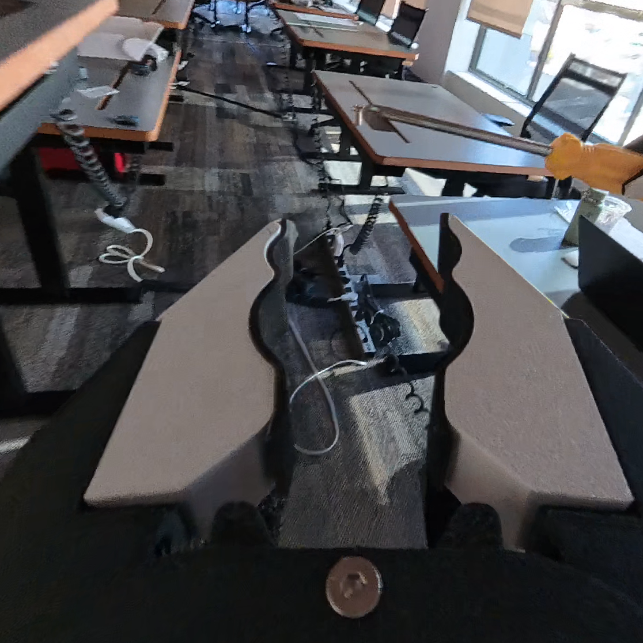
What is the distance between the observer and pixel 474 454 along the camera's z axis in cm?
6.9

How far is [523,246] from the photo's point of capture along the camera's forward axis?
1.175 meters

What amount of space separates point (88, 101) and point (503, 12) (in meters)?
4.066

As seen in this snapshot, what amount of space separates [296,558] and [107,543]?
2.5 cm

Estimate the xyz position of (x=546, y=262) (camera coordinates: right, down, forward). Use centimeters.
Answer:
(58.1, -15.5, 112.6)

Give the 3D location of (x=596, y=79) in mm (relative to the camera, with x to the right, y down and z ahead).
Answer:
(1300, -1140, 1938)

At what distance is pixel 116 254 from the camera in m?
2.046

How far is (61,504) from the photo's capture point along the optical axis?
2.75 inches

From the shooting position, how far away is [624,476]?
64 mm

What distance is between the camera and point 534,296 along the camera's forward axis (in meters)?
0.095

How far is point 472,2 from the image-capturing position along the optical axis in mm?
4288

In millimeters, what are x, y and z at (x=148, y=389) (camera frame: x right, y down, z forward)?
(-29, 11, 84)

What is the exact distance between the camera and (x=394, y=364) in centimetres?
164.6

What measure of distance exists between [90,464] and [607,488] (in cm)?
7.3

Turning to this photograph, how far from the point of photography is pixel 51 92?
68.6 cm

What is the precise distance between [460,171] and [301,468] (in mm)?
1151
